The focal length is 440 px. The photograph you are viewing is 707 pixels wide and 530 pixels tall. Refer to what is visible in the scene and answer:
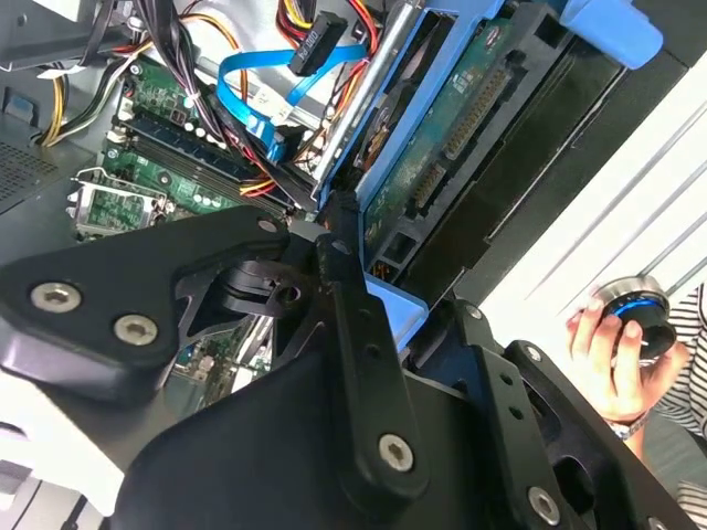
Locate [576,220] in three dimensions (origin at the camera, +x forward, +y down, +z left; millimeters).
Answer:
(391, -38, -201)

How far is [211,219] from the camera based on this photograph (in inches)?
3.92

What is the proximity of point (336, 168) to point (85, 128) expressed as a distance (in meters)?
0.259

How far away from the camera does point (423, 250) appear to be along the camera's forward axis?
128 mm

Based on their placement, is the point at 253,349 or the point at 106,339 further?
the point at 253,349

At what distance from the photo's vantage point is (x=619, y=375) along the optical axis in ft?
1.297

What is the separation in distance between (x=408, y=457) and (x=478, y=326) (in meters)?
0.062

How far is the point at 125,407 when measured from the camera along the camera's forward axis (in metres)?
0.064

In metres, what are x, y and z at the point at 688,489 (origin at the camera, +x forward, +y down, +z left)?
(0.628, 0.329, -0.489)

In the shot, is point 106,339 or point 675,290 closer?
point 106,339

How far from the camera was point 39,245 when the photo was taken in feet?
1.105

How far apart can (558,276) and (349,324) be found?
393 mm

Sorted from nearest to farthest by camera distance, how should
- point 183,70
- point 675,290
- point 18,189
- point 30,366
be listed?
point 30,366, point 183,70, point 18,189, point 675,290

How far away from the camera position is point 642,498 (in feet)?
0.264

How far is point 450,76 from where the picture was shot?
0.123 m

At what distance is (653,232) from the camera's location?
0.395 meters

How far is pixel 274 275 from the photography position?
0.337ft

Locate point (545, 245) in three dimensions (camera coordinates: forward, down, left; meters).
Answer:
(0.405, -0.016, -0.180)

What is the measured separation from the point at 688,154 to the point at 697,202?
0.164ft

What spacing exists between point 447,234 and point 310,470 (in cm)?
7.9

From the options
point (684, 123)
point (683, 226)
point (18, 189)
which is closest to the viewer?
point (18, 189)

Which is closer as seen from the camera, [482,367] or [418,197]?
[482,367]
